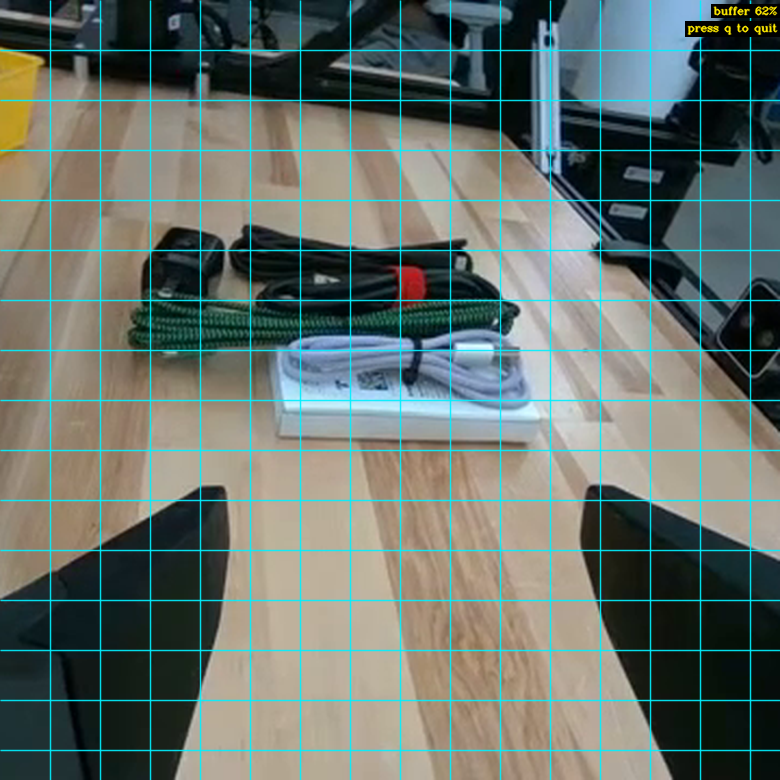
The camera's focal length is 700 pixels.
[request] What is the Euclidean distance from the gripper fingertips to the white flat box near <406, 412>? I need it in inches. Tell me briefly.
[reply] The gap is 8.4 inches.
